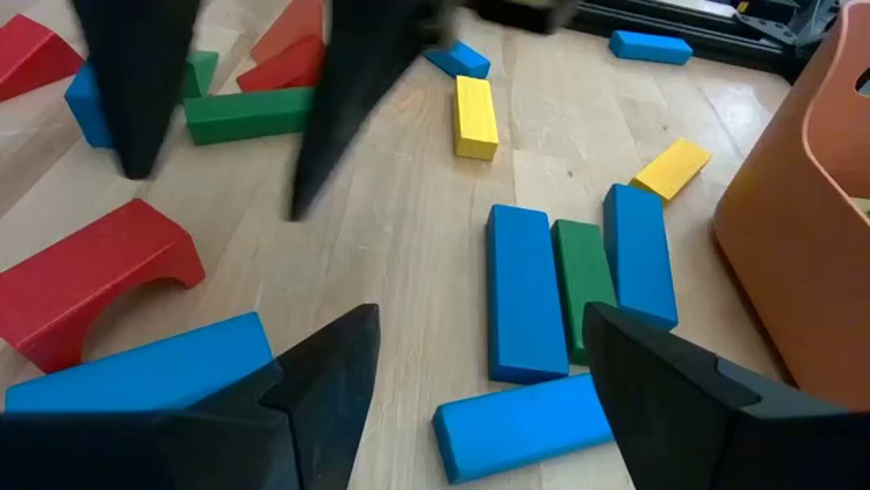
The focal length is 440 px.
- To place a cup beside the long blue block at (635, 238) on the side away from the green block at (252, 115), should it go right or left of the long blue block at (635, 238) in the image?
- Right
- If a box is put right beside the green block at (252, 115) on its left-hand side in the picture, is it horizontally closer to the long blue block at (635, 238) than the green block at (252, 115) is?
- No
